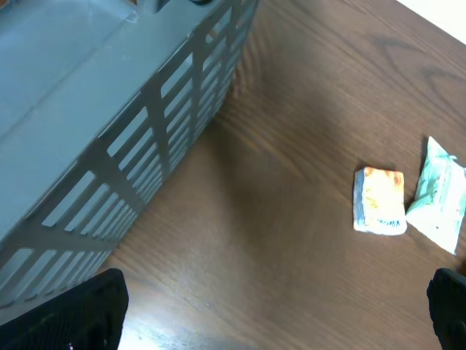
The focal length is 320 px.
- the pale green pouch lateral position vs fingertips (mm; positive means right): 186
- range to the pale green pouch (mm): 363
